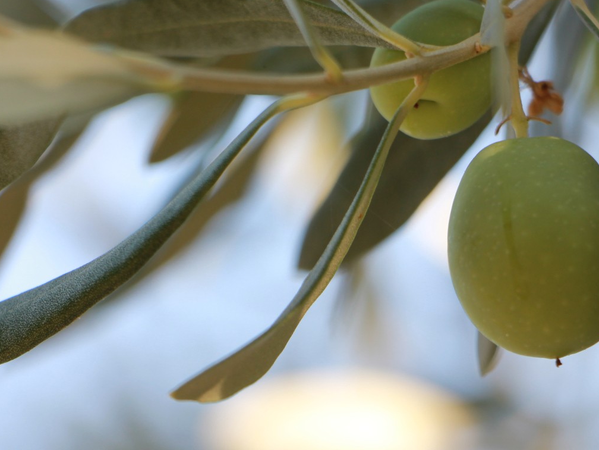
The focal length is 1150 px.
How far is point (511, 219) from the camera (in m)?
0.11
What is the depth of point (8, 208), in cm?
16.9
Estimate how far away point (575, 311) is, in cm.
10.7
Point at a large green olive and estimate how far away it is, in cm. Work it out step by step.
Position in the image: (540, 247)
Edge pixels: (517, 138), (560, 355)
Apparent size = √((560 - 517)² + (355 - 138)²) = 221 px
Actual size ≈ 2.1 cm
Distance = focal length × actual size / apparent size = 1150 × 2.1 / 221 = 10.9 cm
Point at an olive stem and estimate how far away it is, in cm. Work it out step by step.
Position in the image: (515, 87)
Edge pixels: (513, 43), (519, 137)
Apparent size = √((519 - 513)² + (137 - 43)²) = 94 px
Actual size ≈ 1.0 cm
Distance = focal length × actual size / apparent size = 1150 × 1.0 / 94 = 12.2 cm
